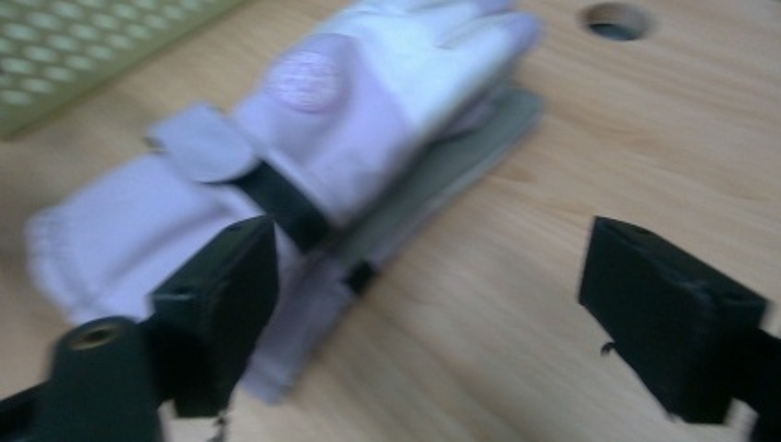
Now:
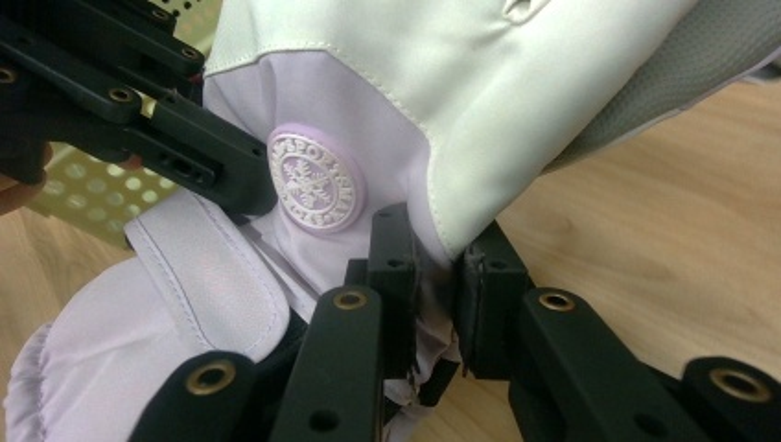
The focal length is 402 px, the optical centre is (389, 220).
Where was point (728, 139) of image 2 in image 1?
[592, 81]
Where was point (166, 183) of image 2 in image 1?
[62, 76]
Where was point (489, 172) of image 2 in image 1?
moved
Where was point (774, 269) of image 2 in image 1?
[609, 177]
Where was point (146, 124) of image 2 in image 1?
moved
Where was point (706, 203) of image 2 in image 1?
[568, 127]
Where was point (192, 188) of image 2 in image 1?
moved
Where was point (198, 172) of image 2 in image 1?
moved
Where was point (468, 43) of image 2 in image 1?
out of view
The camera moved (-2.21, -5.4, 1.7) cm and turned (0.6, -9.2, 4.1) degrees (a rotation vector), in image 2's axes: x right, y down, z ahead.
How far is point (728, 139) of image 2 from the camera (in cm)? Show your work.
In image 1: (592, 81)
Lens distortion: small
With the camera's turn undone = (592, 81) rotated by (-0.6, 9.2, -4.1) degrees = (668, 54)
Parallax in y = 54 - 139 = -85 px
Pixels from centre = 54 - 220 = -166 px
Depth = (focal length * move down - pixels from centre * move ahead) / parallax = (402 * (-5.4) - (-166) * 1.7) / (-85) = (-2170.8 - (-282.2)) / (-85) = -1888.6 / (-85) = 22.2 cm
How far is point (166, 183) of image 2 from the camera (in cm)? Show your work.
In image 1: (62, 76)
Lens distortion: small
With the camera's turn undone = (62, 76) rotated by (-0.6, 9.2, -4.1) degrees = (150, 115)
Parallax in y = 115 - 183 = -68 px
Pixels from centre = 115 - 220 = -105 px
Depth = (focal length * move down - pixels from centre * move ahead) / parallax = (402 * (-5.4) - (-105) * 1.7) / (-68) = (-2170.8 - (-178.5)) / (-68) = -1992.3 / (-68) = 29.3 cm
